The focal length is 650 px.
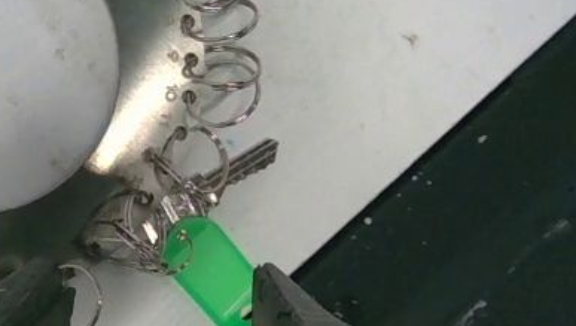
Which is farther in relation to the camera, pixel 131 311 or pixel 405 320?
pixel 405 320

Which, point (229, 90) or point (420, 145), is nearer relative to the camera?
point (229, 90)

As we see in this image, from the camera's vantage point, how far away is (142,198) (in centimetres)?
19.9

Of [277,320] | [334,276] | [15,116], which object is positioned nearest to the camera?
[277,320]

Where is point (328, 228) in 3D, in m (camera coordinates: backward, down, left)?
(-0.235, 0.024, -0.013)

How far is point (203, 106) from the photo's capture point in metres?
0.21

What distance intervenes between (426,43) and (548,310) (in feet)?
0.42

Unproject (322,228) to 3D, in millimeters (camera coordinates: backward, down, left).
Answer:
(-234, 23, -11)

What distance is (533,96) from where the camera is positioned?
10.75 inches

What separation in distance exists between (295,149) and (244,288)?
0.05 metres

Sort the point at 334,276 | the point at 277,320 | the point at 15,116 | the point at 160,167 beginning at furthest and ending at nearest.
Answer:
the point at 334,276
the point at 160,167
the point at 15,116
the point at 277,320

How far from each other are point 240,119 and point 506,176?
11.8cm

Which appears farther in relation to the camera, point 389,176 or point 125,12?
point 389,176

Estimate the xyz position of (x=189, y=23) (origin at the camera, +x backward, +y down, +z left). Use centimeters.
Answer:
(-20.0, -4.3, 3.1)

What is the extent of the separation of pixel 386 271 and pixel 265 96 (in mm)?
83

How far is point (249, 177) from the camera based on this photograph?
21.8 cm

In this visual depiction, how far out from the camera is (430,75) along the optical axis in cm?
24.9

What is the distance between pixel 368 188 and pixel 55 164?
0.11 m

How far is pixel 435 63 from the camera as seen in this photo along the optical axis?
249 mm

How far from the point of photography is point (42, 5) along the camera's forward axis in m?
0.18

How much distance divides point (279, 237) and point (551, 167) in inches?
4.87

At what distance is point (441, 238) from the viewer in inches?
10.21

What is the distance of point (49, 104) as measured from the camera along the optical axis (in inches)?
7.21
